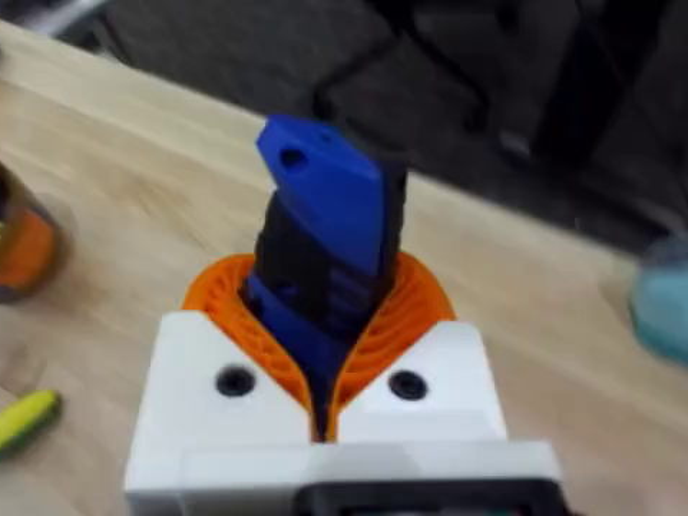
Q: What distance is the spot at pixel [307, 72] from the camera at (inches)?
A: roughly 75.1 inches
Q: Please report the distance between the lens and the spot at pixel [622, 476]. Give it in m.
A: roughly 0.481 metres
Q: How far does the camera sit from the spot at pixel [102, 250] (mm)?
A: roughly 610 millimetres
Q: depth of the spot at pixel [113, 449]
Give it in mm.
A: roughly 506 millimetres
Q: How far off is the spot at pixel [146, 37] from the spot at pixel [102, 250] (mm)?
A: roughly 1777 millimetres
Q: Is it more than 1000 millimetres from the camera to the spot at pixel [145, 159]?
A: nope
